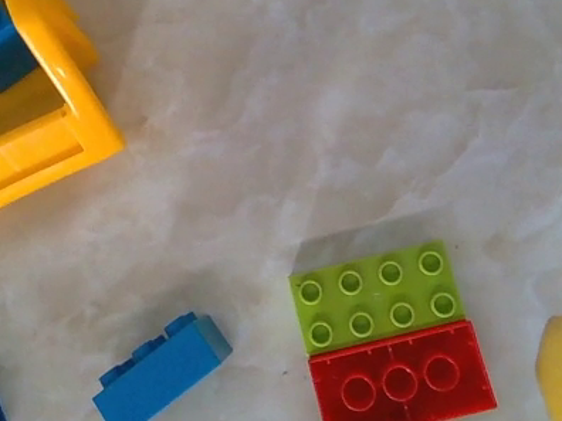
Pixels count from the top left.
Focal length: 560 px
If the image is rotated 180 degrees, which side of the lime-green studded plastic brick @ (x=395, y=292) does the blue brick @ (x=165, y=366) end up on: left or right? right
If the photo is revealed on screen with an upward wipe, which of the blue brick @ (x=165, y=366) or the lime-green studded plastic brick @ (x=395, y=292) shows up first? the blue brick
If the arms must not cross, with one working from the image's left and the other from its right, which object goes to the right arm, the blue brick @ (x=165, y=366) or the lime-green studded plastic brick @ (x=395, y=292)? the lime-green studded plastic brick
